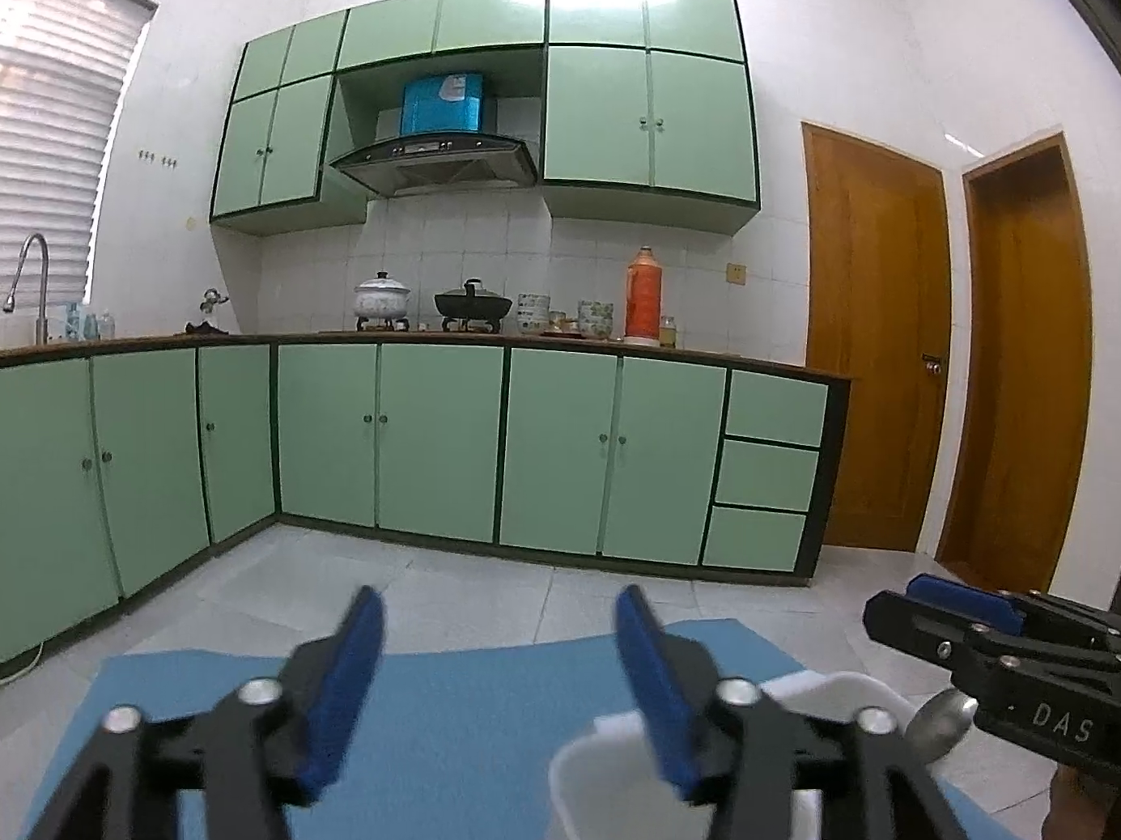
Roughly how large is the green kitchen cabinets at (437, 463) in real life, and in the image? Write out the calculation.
True span ~ 68.9 cm
Endpoints: (436, 535), (440, 346)
Span in pixels = sqrt((440 - 436)**2 + (535 - 346)**2) = 189 px
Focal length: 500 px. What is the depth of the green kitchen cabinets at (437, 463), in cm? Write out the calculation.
Depth = focal length * true span / span in pixels = 500 * 68.9 / 189 = 182.3 cm
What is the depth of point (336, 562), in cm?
167.6
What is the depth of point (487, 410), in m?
1.684
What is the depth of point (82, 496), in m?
0.968
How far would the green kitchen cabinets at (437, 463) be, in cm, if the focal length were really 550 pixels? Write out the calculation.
Depth = focal length * true span / span in pixels = 550 * 68.9 / 189 = 200.5 cm
